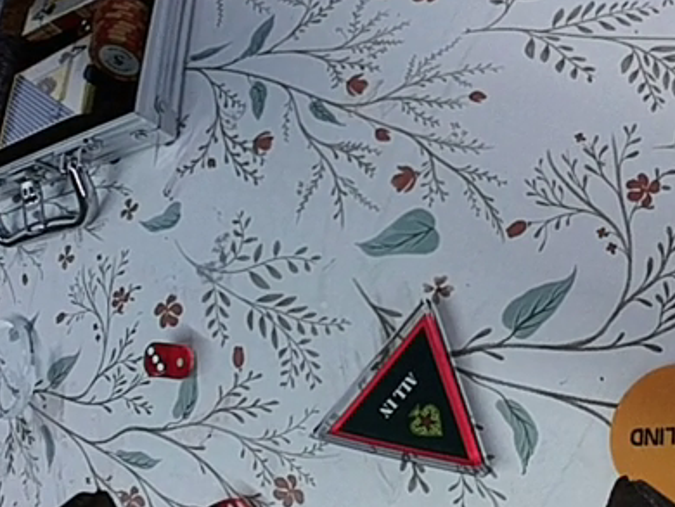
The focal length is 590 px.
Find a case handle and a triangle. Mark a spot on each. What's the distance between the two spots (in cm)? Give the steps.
Case handle: at (40, 225), depth ≈ 32.2 cm
Triangle: at (405, 410), depth ≈ 21.1 cm
Gap across the image ≈ 21.8 cm
Depth gap = 32.2 − 21.1 = 11.1 cm
Total distance = √(gap across the image² + depth gap²) = √(21.8² + 11.1²) = 24.5 cm
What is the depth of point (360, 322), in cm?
23.4
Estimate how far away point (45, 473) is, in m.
0.280
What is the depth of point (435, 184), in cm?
23.9
